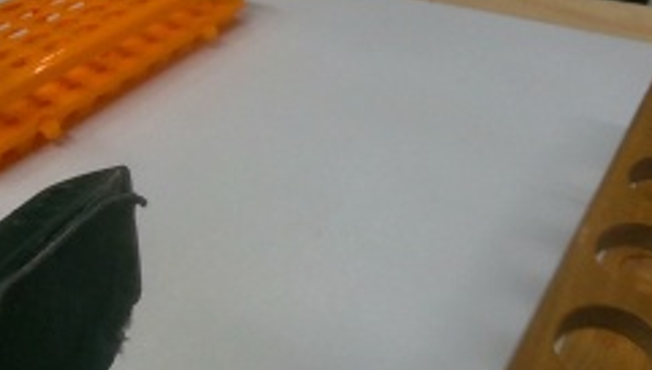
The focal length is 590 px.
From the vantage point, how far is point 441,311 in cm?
23.8

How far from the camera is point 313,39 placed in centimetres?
43.0

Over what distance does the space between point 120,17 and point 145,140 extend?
0.09 metres

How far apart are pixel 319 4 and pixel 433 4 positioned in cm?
9.3

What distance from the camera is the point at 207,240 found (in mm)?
286

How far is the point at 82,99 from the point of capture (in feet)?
1.22

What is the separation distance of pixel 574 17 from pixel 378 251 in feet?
0.97

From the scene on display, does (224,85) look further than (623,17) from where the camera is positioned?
No

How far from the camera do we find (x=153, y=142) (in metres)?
0.35

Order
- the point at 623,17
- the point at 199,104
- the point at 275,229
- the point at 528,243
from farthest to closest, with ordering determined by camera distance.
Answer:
the point at 623,17 → the point at 199,104 → the point at 275,229 → the point at 528,243

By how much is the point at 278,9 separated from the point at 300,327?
311mm

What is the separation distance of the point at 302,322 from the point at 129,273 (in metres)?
0.17

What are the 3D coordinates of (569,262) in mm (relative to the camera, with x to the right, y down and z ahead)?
(59, 19, 141)

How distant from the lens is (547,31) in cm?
39.6

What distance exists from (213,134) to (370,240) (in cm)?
13.2

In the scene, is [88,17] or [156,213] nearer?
[156,213]

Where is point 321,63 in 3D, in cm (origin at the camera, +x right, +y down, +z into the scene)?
(-0.2, -8.3, 40.1)

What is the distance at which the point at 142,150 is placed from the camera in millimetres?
351

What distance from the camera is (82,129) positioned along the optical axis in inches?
14.82

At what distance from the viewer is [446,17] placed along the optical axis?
430 millimetres

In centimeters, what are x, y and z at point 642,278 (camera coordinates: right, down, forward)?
(7.6, 2.3, 13.9)

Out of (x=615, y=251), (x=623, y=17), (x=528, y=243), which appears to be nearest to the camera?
(x=615, y=251)

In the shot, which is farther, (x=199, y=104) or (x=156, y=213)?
(x=199, y=104)
